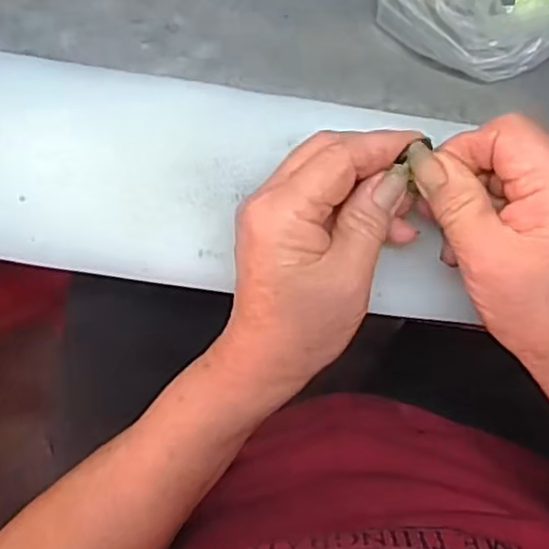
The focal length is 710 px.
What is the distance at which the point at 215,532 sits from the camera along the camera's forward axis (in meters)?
0.333

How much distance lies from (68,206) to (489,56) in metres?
0.206

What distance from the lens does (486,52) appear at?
0.328 metres

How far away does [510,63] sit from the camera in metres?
0.330

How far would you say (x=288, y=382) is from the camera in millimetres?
285

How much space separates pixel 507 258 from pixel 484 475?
0.533ft

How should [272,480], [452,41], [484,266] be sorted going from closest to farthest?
[484,266], [452,41], [272,480]

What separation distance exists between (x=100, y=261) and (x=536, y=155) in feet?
0.636

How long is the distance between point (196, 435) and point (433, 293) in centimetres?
13.0

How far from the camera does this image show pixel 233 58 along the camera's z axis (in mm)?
340

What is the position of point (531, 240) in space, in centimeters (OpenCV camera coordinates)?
(9.5, -1.2, 26.1)

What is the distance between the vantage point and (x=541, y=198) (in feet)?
0.854

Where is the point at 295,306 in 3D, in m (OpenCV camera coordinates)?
(0.008, 0.012, 0.273)

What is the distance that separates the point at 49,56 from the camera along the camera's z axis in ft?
1.103

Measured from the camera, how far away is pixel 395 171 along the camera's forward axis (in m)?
0.291

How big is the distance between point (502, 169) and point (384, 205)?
4.9 centimetres

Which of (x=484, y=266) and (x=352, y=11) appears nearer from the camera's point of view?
(x=484, y=266)

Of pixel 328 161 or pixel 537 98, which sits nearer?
pixel 328 161

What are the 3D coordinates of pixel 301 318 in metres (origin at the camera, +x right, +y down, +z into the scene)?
(0.011, 0.017, 0.274)

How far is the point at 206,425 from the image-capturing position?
284 millimetres

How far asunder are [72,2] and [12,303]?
37.0cm

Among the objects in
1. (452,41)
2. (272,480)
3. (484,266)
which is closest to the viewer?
(484,266)

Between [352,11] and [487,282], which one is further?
[352,11]
